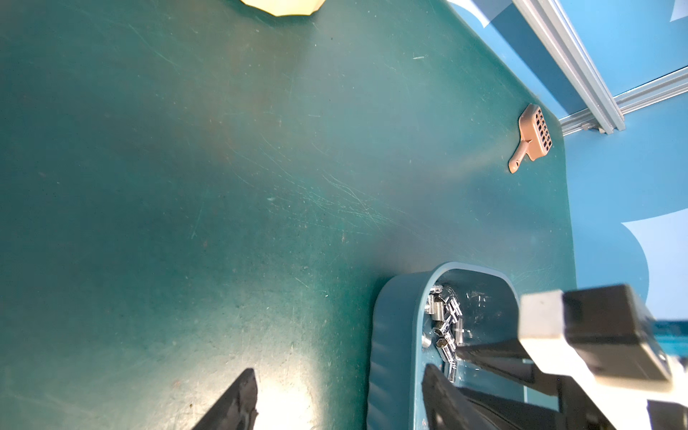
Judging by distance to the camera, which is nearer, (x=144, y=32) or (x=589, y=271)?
(x=144, y=32)

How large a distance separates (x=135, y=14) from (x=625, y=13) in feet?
2.15

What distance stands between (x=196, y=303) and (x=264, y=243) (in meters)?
0.05

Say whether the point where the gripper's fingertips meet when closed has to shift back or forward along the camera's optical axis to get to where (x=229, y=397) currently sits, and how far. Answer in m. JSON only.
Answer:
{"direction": "back", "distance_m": 0.020}

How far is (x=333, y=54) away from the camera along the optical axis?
0.23 metres

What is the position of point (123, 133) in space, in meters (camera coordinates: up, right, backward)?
(0.048, -0.124, -0.137)

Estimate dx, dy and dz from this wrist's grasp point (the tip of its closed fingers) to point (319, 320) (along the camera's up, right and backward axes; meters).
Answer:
(-0.021, -0.017, -0.094)

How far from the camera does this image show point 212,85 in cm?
16.6

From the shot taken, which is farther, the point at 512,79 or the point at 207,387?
the point at 512,79

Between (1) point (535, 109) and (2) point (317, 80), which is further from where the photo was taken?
(1) point (535, 109)

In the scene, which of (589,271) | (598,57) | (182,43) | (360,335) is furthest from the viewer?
(589,271)

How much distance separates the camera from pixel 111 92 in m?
0.14

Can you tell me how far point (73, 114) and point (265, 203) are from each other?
0.11 m

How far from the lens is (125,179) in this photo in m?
0.14

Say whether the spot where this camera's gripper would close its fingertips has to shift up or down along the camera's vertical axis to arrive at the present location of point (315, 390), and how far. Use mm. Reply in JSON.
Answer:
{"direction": "down", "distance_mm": 67}

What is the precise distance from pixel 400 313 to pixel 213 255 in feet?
0.45

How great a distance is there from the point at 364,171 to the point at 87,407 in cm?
22.9

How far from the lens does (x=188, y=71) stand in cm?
15.8

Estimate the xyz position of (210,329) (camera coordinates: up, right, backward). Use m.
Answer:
(-0.062, -0.081, -0.150)

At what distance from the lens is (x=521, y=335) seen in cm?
12.5

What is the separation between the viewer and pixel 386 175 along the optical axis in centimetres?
24.7

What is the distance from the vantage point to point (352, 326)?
20.4 cm

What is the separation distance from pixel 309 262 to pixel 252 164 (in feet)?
0.27

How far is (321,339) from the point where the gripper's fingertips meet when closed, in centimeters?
10.0

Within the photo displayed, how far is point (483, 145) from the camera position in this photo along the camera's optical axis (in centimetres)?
36.6

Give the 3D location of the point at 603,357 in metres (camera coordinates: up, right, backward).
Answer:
(-0.055, 0.116, -0.105)

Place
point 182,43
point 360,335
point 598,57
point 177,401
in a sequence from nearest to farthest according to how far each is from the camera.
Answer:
point 177,401 < point 182,43 < point 360,335 < point 598,57
